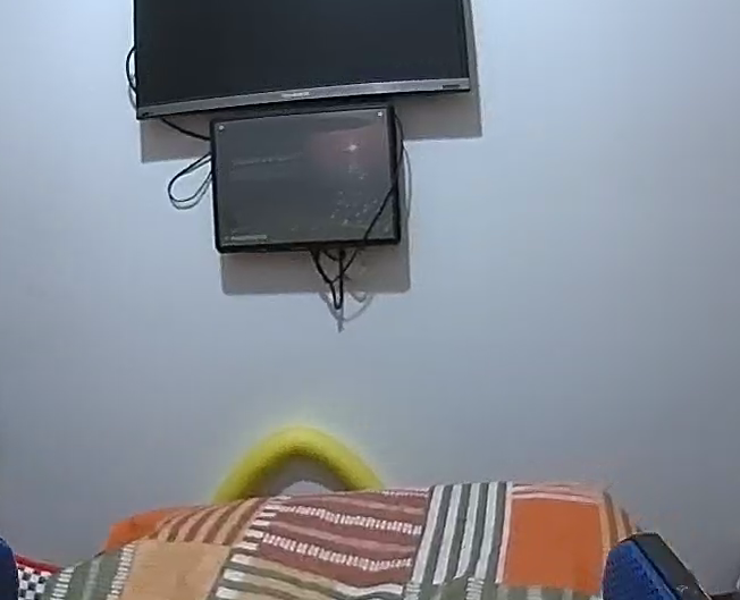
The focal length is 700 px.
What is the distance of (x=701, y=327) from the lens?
1.456m

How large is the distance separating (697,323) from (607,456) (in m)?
0.362

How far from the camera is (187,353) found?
157.7 centimetres

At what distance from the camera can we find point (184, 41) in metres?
1.433

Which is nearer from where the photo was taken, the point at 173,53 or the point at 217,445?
the point at 173,53

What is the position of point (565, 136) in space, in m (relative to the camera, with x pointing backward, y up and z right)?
(-1.450, 0.354, 0.424)

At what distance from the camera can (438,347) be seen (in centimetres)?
152.1

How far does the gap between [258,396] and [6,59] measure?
3.532 ft

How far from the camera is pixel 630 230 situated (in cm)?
145.4

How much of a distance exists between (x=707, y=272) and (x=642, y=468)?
1.531 ft

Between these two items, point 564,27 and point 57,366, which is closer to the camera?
point 564,27

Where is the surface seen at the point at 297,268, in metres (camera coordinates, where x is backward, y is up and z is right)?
(-1.535, 0.070, -0.157)

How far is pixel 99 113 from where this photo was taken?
1541mm

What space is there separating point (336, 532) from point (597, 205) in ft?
3.191

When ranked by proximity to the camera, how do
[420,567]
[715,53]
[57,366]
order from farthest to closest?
[57,366]
[715,53]
[420,567]

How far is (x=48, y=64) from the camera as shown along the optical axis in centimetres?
154.1

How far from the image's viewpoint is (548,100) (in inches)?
56.93

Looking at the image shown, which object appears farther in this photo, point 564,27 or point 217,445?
point 217,445

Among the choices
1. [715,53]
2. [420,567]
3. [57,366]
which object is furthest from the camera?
[57,366]

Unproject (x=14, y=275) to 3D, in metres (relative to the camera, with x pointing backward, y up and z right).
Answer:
(-1.600, 0.073, -0.886)

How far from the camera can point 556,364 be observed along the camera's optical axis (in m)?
1.499

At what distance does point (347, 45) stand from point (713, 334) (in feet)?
3.328

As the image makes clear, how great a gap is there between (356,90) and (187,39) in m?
0.394
